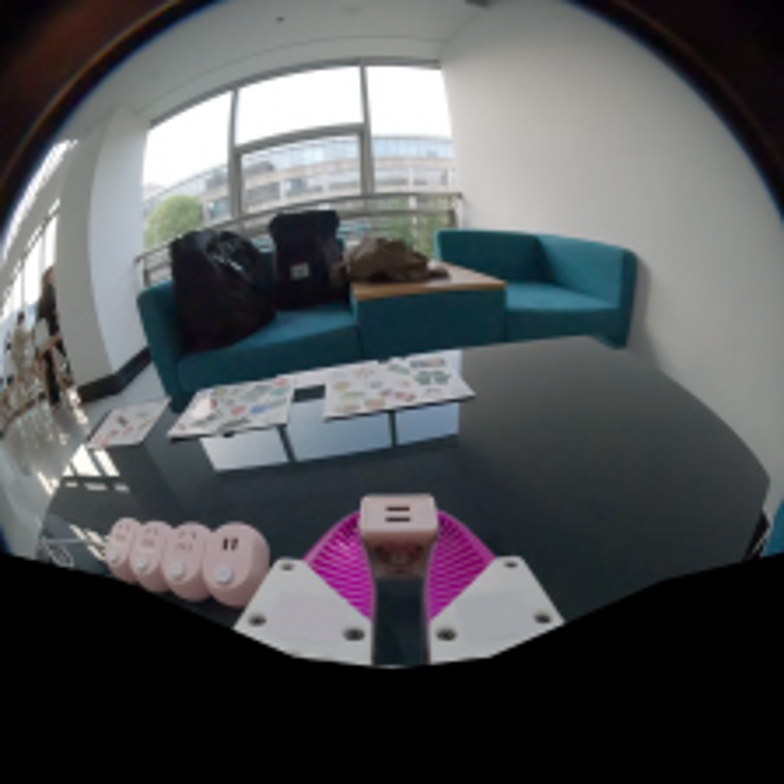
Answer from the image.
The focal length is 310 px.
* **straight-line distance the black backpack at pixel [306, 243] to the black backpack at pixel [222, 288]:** 47.6 centimetres
